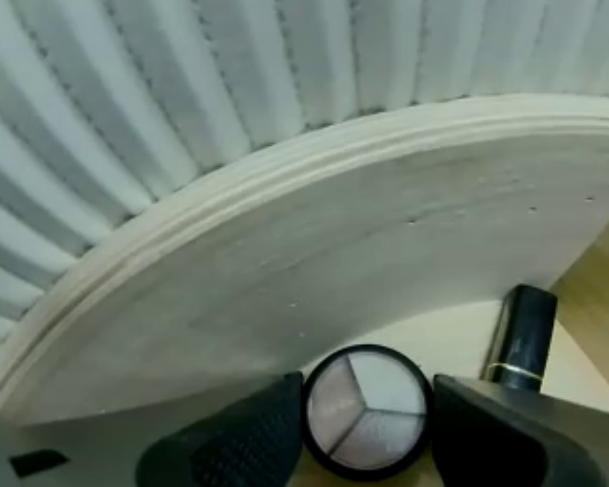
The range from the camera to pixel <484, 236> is 7.9 centimetres.
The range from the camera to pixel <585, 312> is 8.4 centimetres.
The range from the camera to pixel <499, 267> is 9.4 centimetres.
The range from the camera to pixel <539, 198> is 6.4 centimetres.
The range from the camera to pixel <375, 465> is 8.1 centimetres.
